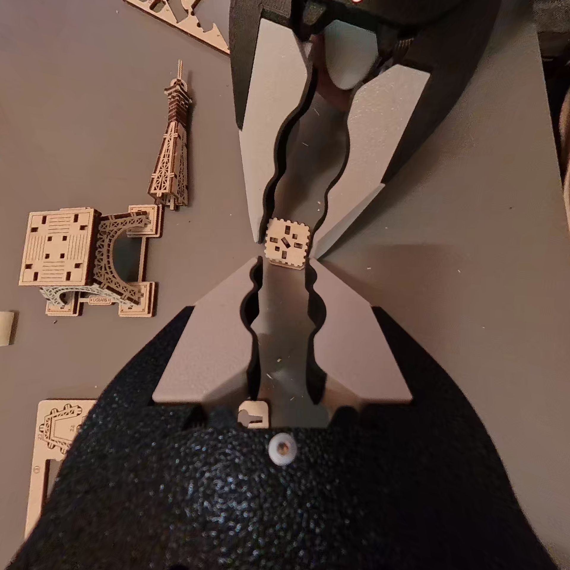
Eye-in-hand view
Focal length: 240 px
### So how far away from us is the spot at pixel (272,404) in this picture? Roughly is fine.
15 cm.

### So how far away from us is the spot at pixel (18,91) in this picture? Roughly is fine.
21 cm.

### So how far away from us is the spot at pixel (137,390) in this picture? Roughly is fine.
6 cm.

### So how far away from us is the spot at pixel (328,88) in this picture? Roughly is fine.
14 cm.

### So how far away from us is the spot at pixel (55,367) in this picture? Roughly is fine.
17 cm.

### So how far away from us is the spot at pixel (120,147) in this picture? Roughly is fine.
19 cm.

